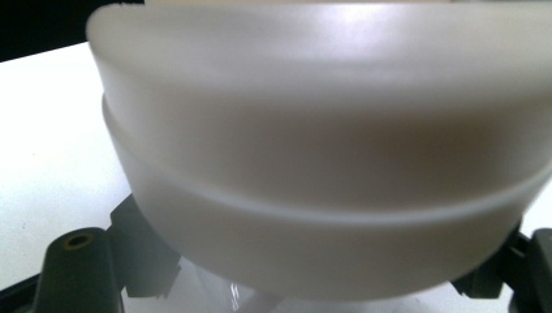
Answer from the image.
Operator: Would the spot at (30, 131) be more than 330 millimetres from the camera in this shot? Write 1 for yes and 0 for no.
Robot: 0
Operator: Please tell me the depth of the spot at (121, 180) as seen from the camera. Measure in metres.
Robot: 0.181 metres
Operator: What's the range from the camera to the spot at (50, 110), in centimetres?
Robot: 24.3 centimetres
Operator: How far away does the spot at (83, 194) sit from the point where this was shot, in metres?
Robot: 0.170 metres
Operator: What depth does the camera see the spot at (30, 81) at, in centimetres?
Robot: 28.3 centimetres
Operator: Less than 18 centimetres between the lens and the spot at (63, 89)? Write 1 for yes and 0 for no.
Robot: 0
